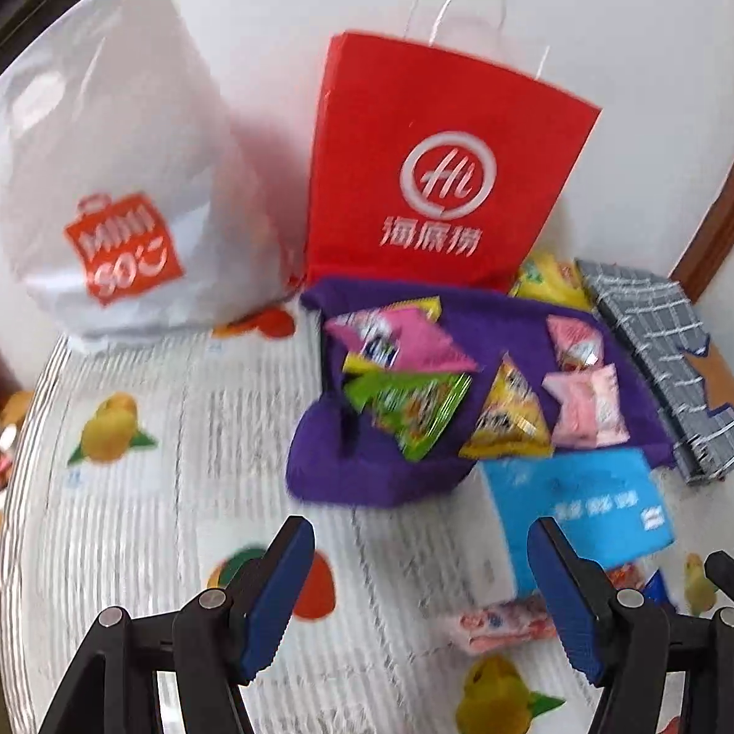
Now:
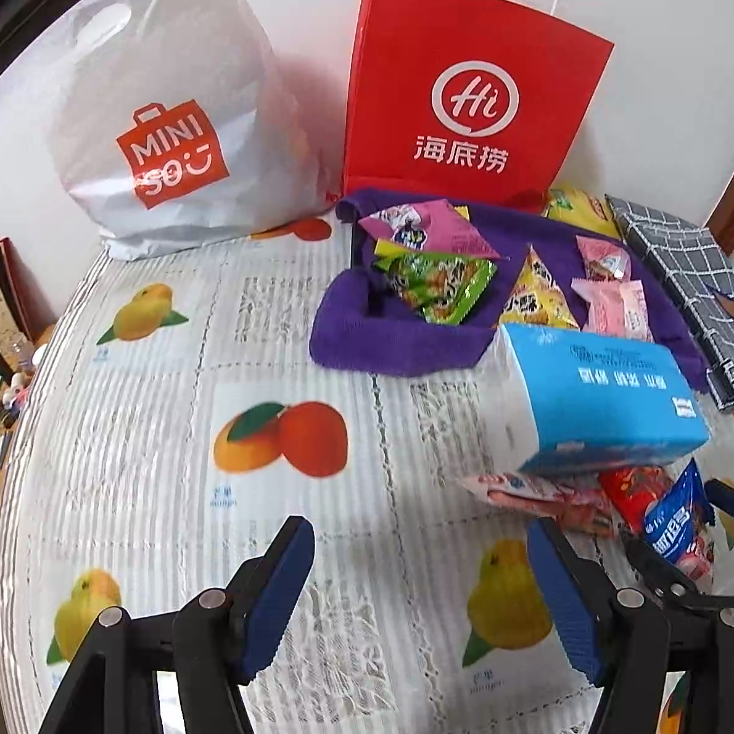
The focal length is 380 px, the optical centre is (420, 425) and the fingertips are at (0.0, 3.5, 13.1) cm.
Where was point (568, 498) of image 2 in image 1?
[542, 625]
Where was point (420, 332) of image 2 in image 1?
[397, 472]
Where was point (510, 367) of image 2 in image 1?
[487, 511]
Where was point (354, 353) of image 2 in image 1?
[331, 489]
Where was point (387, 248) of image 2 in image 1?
[357, 365]
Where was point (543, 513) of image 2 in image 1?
[520, 640]
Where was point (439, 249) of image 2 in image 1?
[411, 363]
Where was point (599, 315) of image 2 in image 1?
[572, 414]
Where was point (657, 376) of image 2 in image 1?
[627, 493]
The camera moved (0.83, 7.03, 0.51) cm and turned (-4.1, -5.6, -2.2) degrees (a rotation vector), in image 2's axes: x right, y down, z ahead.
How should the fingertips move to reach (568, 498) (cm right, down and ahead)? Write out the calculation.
Match in image 1: (542, 625)
Lens distortion: too large to triangulate
Estimated depth ≈ 19.6 cm
Right of the camera ≈ 8.2 cm
Down from the camera ≈ 4.0 cm
From the fingertips = (right, down, depth) - fingertips = (8.2, 4.0, 19.6) - (0.0, 3.5, 13.1) = (8.2, 0.5, 6.5) cm
Would the fingertips close on that exact spot? no
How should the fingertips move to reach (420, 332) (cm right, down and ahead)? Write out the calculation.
Match in image 1: (397, 472)
Lens distortion: small
Corrected for the turn = (397, 472) rotated by (4.1, 5.6, 2.2) degrees = (433, 444)
Disparity in y = 444 - 332 = 112 px
Pixels from centre = 444 - 425 = 19 px
Depth = (focal length * move down - pixels from centre * move ahead) / disparity = (380 * 7.03 - 19 * 0.51) / 112 = (2671.4 - 9.69) / 112 = 2661.71 / 112 = 23.8 cm
Right of the camera ≈ 0.0 cm
Down from the camera ≈ -6.0 cm
From the fingertips = (right, down, depth) - fingertips = (0.0, -6.0, 23.8) - (0.0, 3.5, 13.1) = (0.0, -9.5, 10.7) cm
Would the fingertips close on that exact spot? no
